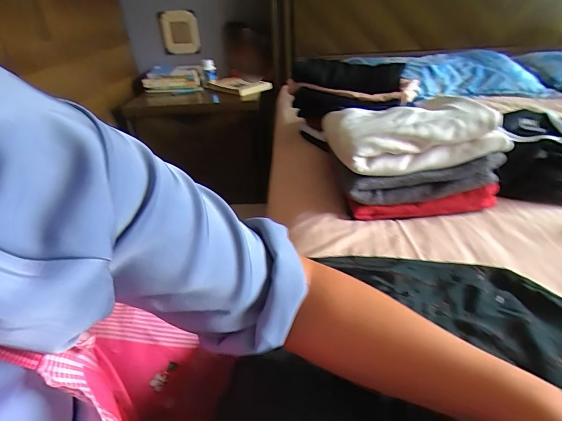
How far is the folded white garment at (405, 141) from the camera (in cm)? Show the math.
Endpoints: (326, 141), (503, 119)
Actual size ≈ 33.8 cm
Apparent size = √((503 − 326)² + (141 − 119)²) = 178 px
Focal length ≈ 350 px
Depth = focal length × actual size ÷ apparent size = 350 × 33.8 ÷ 178 = 66.5 cm
